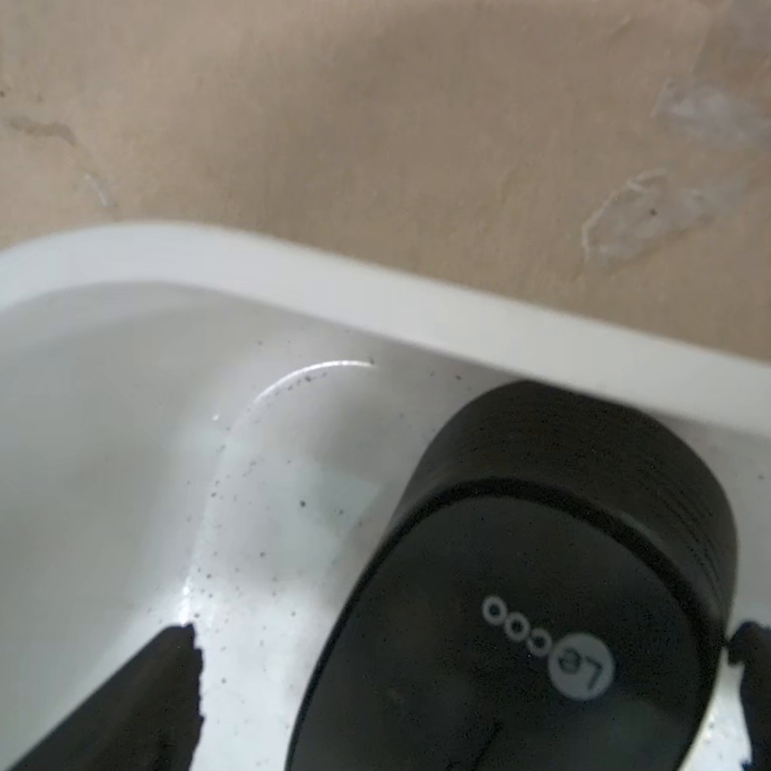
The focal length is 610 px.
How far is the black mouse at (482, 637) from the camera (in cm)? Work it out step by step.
Real size ≈ 5.2 cm
Edges: (360, 576), (691, 742)
Size in pixels = √((691 - 360)² + (742 - 576)²) = 370 px
Distance = focal length · real size / size in pixels = 610 · 5.2 / 370 = 8.6 cm
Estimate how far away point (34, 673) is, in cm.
10.4
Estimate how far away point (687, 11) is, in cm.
11.7
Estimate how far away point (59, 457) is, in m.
0.094
